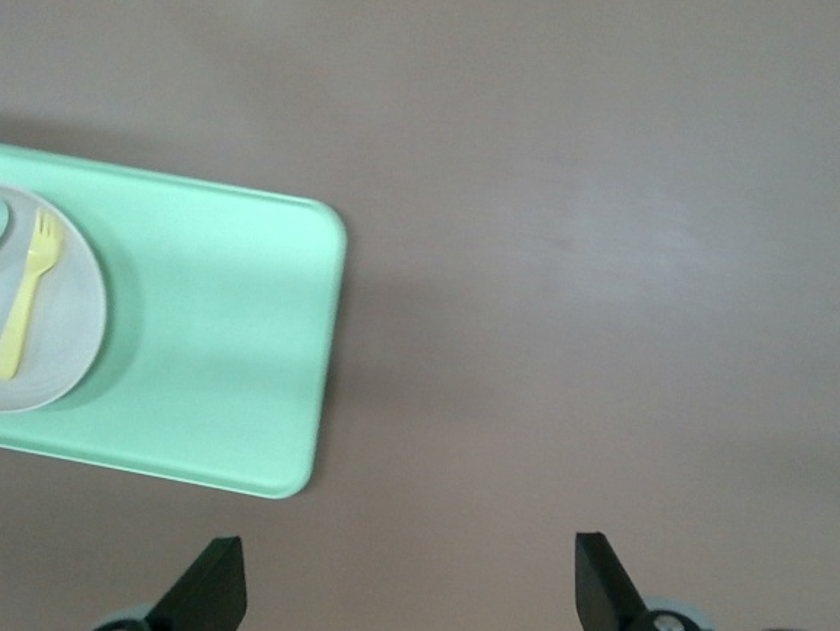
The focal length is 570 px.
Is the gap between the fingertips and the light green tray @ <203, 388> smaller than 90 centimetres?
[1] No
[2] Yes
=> 2
